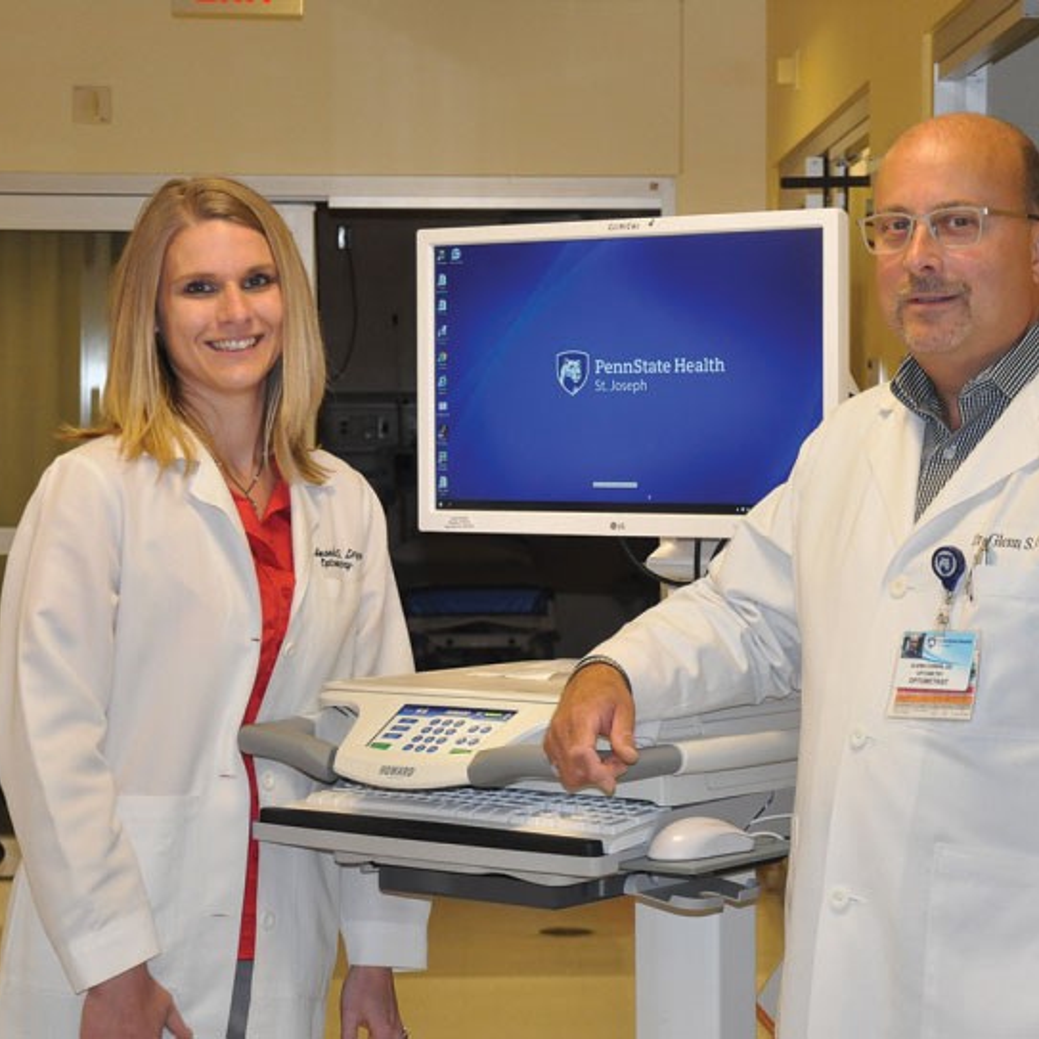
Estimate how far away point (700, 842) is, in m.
1.887
